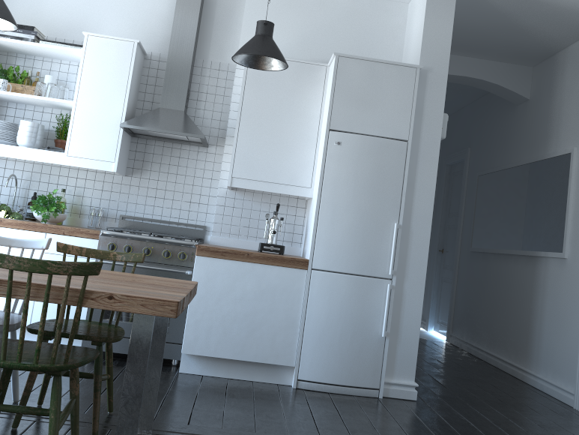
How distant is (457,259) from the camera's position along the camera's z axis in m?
8.36

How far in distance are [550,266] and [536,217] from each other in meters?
0.55

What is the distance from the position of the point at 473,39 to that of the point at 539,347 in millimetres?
2883

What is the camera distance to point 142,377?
2.59 meters

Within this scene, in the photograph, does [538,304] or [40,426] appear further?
[538,304]

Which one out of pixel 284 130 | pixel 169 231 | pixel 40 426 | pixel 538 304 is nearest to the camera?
pixel 40 426

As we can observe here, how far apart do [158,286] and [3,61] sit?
335 cm

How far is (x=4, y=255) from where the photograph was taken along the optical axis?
235cm

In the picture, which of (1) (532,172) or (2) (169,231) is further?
(1) (532,172)

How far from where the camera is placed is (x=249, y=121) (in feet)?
16.3

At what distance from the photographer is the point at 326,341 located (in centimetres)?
462

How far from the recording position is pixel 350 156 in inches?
184

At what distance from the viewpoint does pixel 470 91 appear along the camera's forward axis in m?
8.02

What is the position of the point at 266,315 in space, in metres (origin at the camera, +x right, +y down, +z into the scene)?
(-0.16, 0.67, 4.62)

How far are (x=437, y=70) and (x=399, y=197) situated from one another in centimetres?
100

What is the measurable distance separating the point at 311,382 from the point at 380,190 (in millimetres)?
1405

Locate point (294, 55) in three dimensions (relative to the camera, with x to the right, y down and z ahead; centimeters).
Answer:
(4, -134, 538)

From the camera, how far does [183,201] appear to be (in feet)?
17.8

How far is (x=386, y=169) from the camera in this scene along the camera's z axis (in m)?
4.68

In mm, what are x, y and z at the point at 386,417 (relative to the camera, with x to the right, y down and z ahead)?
(599, 1222, 4150)

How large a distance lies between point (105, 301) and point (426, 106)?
3109mm

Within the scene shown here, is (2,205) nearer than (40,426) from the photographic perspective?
No

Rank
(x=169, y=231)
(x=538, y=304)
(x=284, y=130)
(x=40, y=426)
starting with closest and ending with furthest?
(x=40, y=426) < (x=284, y=130) < (x=169, y=231) < (x=538, y=304)
